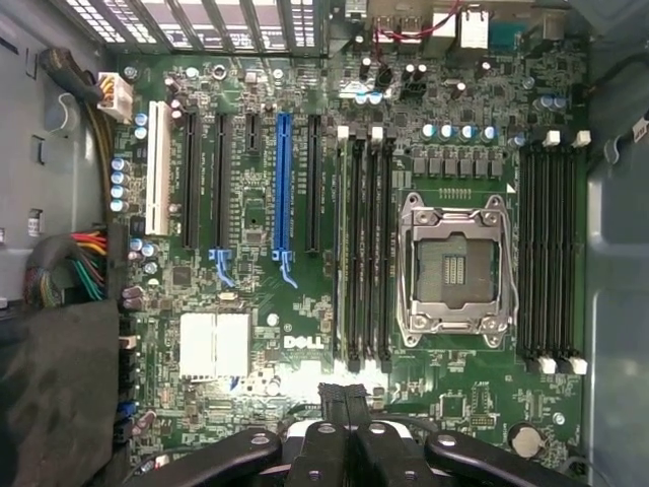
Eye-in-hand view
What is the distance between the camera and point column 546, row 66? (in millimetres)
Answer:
274 millimetres
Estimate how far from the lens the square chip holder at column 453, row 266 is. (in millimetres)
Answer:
268 millimetres
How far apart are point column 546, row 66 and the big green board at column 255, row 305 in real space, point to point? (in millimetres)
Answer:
259 millimetres
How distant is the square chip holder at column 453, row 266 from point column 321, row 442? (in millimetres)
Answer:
199 millimetres
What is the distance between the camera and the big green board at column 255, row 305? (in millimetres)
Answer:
269 millimetres
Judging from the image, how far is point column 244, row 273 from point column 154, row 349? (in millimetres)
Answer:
80 millimetres
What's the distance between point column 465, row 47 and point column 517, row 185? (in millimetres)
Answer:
97 millimetres
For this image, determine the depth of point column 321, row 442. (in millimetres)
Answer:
93 millimetres
